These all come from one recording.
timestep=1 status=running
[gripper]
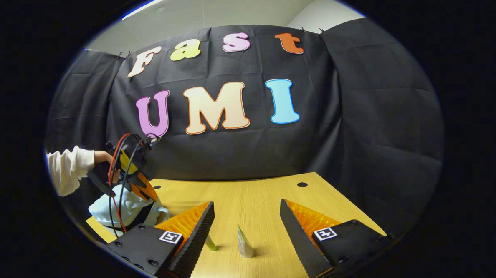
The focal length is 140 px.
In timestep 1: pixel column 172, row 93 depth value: 74.5 centimetres
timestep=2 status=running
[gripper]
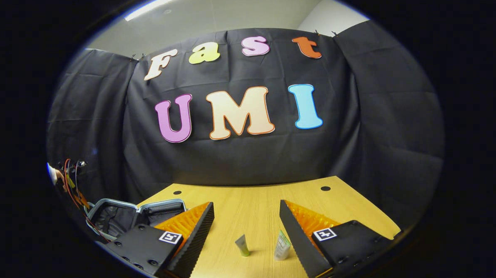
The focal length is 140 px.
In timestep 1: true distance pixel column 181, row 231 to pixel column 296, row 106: 84.6 centimetres
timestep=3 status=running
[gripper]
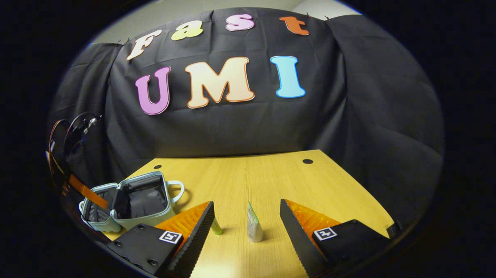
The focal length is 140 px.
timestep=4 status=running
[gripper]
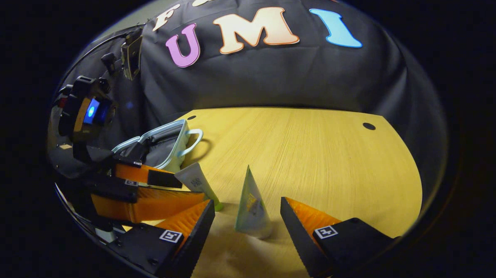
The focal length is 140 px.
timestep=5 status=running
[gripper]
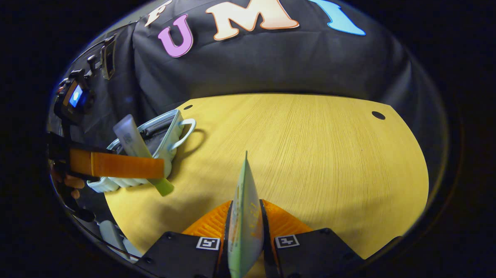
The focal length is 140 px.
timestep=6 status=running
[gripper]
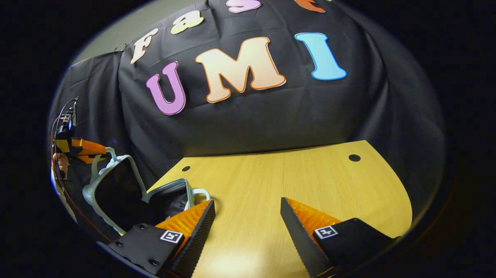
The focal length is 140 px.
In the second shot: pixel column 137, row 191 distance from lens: 82.5 centimetres
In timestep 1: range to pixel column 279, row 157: 79.5 centimetres
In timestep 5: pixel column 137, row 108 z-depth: 84.0 centimetres
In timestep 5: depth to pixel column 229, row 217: 9.5 centimetres
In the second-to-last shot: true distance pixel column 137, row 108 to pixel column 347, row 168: 137.0 centimetres
